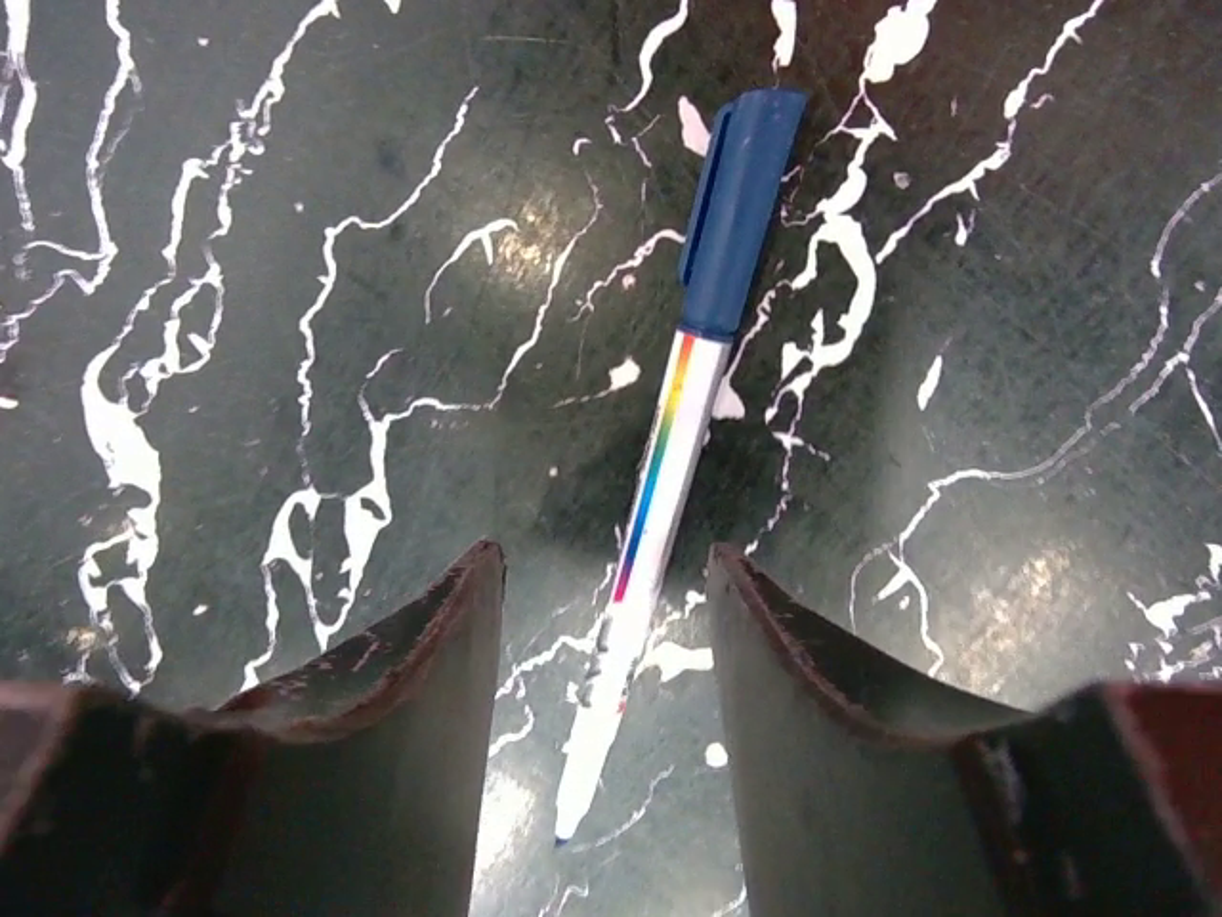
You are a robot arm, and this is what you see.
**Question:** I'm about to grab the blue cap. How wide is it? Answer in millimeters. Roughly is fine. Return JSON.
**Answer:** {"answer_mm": 14}

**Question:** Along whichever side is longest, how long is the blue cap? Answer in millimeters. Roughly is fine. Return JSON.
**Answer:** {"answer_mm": 42}

